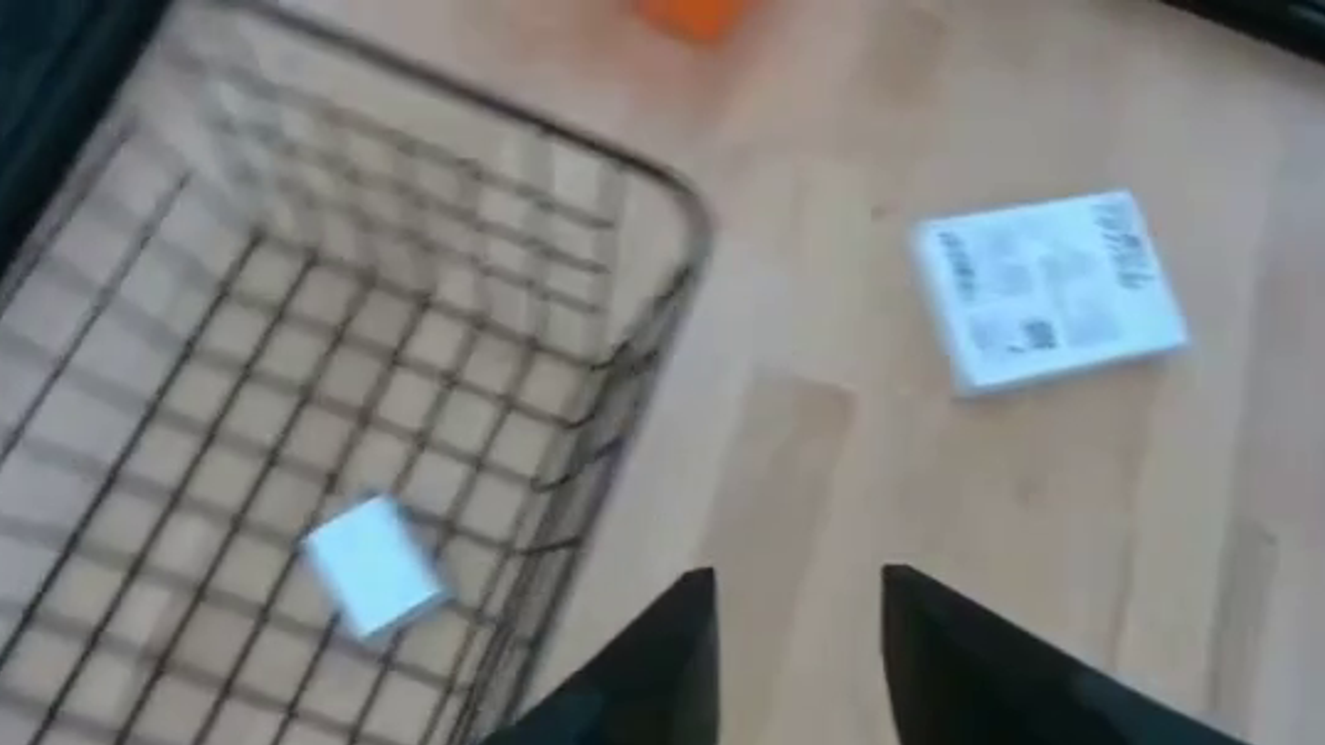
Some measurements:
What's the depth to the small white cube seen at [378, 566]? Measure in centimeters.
29.2 cm
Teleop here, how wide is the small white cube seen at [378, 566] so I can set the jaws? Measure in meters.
0.036 m
